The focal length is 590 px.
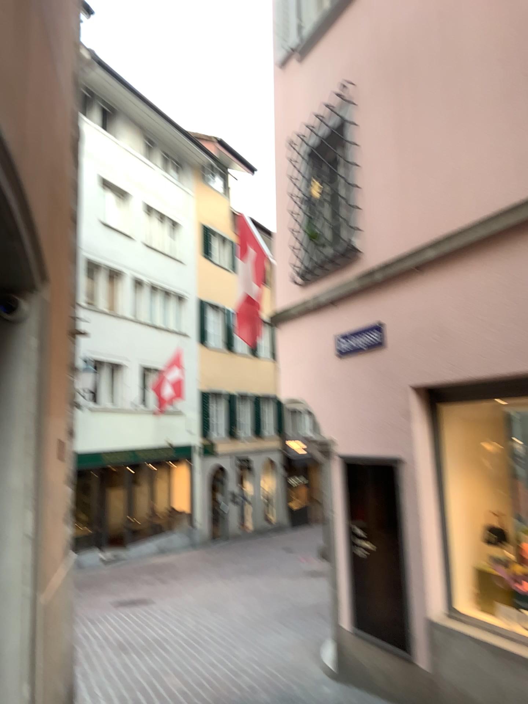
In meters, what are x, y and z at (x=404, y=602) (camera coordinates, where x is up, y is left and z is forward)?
(-2.05, -1.13, 4.78)

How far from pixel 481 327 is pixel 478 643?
2.19 metres

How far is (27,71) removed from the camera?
8.43 feet

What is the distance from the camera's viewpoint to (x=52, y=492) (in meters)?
3.51

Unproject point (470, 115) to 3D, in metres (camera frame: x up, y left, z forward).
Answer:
(1.66, -1.46, 4.17)

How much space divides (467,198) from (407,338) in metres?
1.18

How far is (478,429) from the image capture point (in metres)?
4.81

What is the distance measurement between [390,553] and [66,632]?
262 cm

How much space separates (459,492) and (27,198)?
3848 mm

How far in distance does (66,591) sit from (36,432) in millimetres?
1541

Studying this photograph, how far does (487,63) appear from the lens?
4.04 meters

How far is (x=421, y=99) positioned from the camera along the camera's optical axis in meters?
4.70

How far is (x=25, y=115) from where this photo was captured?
2.60 metres

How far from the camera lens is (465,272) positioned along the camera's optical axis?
13.8ft

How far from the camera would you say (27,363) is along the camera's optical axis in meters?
3.12

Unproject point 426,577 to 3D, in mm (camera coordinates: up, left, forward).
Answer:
(-1743, -1235, 4504)

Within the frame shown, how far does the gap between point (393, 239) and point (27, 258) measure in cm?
304

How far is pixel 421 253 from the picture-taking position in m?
4.56
